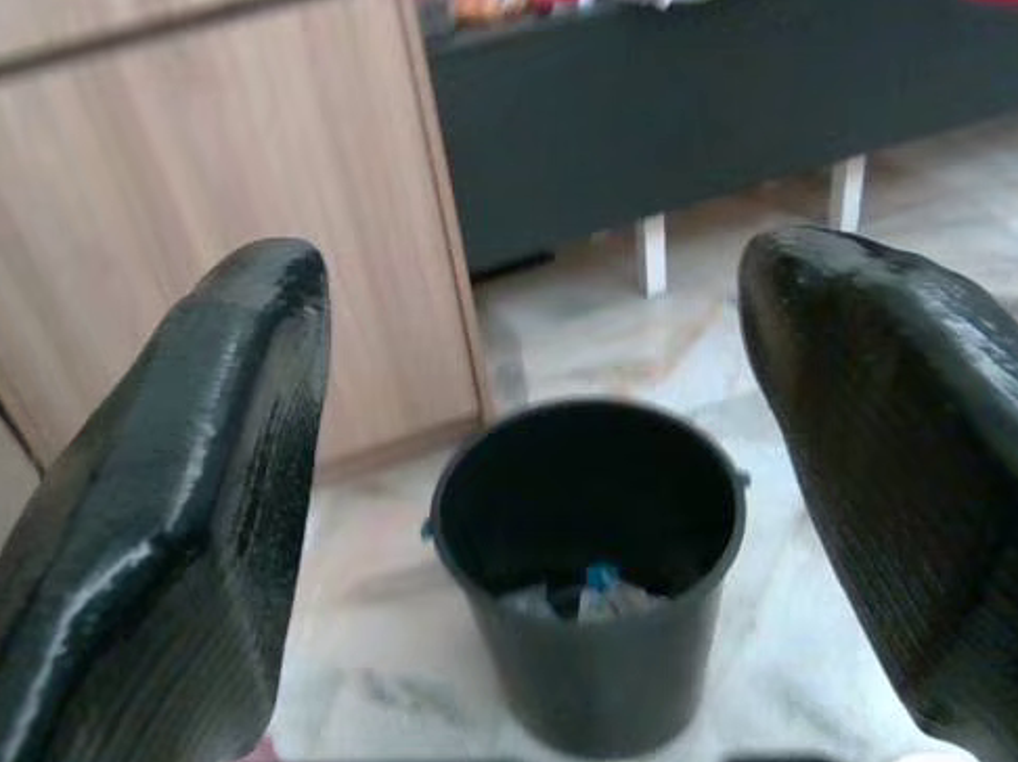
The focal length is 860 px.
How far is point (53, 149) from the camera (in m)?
0.867
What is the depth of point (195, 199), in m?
0.934
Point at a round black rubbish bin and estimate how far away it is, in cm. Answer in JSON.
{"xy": [606, 689], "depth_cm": 79.7}
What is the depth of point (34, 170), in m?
0.873
